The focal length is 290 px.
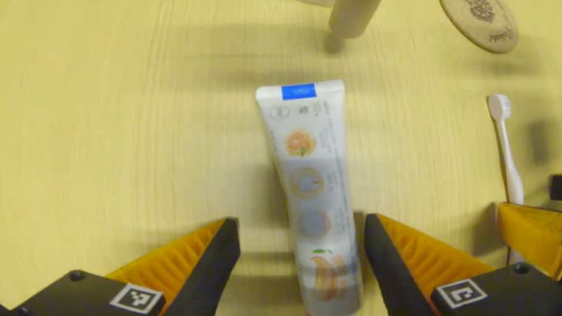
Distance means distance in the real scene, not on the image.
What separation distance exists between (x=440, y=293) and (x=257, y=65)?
0.505 ft

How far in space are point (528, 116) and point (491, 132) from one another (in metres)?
0.054

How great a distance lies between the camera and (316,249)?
0.135 metres

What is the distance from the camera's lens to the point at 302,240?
0.451 feet

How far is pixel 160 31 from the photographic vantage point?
0.497 feet

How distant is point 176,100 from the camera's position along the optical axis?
0.150 m

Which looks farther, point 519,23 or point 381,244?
point 519,23

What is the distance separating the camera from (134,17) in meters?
0.151

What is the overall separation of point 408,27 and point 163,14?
0.556ft

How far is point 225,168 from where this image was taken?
149 mm

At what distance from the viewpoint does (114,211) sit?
145mm

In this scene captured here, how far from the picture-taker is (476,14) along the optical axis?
0.161 metres

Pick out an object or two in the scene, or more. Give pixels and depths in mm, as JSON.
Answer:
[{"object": "desktop", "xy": [84, 91], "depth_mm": 148}, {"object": "toothpaste", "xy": [310, 198], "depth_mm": 138}]

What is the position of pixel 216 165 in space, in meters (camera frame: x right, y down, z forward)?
(-0.034, 0.005, 0.149)

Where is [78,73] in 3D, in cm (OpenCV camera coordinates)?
(-14.1, -5.6, 14.8)

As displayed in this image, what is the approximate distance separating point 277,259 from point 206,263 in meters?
0.050
